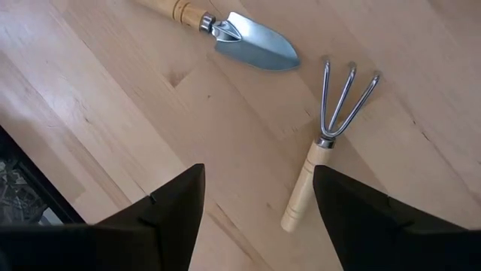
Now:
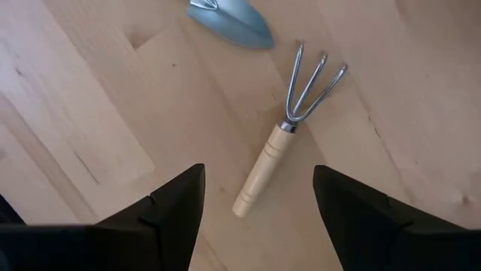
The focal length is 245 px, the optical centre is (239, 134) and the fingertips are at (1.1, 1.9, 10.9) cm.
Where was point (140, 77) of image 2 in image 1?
[181, 111]
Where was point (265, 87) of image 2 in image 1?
[297, 105]
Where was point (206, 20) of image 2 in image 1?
[232, 52]
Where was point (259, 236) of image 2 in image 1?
[310, 250]
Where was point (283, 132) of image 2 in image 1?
[321, 148]
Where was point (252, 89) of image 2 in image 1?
[285, 109]
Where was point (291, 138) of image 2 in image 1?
[329, 154]
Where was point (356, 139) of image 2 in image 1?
[402, 145]
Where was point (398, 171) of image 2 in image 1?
[459, 175]
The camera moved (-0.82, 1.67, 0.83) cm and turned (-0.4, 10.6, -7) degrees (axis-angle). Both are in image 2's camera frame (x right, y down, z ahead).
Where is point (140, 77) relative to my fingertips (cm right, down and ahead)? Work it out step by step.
In image 1: (181, 111)
Lens distortion: small
Without the rotation = (181, 111) rotated by (0.4, -10.6, 7) degrees = (134, 98)
Shift in y = 98 − 77 = 21 px
Pixels from centre = 98 − 134 = -36 px
Depth = (focal length × move down − pixels from centre × move ahead) / shift = (245 × 1.67 − (-36) × 0.83) / 21 = (409.15 − (-29.88)) / 21 = 439.03 / 21 = 20.9 cm
Right of the camera = (x − centre x) × depth / focal length = (140 − 239) × 20.9 / 245 = -8.4 cm
Down from the camera = (y − centre y) × depth / focal length = (77 − 134) × 20.9 / 245 = -4.9 cm
From the fingertips = (right, down, depth) − fingertips = (-8.4, -4.9, 20.9) − (1.1, 1.9, 10.9) = (-9.5, -6.8, 10.0) cm
If I closed now, would that point be between the fingertips? no
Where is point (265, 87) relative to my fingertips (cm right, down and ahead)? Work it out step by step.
In image 1: (297, 105)
Lens distortion: small
Without the rotation = (297, 105) rotated by (0.4, -10.6, 7) degrees = (254, 108)
Shift in y = 108 − 87 = 21 px
Pixels from centre = 108 − 134 = -26 px
Depth = (focal length × move down − pixels from centre × move ahead) / shift = (245 × 1.67 − (-26) × 0.83) / 21 = (409.15 − (-21.58)) / 21 = 430.73 / 21 = 20.5 cm
Right of the camera = (x − centre x) × depth / focal length = (265 − 239) × 20.5 / 245 = 2.2 cm
Down from the camera = (y − centre y) × depth / focal length = (87 − 134) × 20.5 / 245 = -3.9 cm
From the fingertips = (right, down, depth) − fingertips = (2.2, -3.9, 20.5) − (1.1, 1.9, 10.9) = (1.1, -5.8, 9.6) cm
If I closed now, would that point be between the fingertips? no
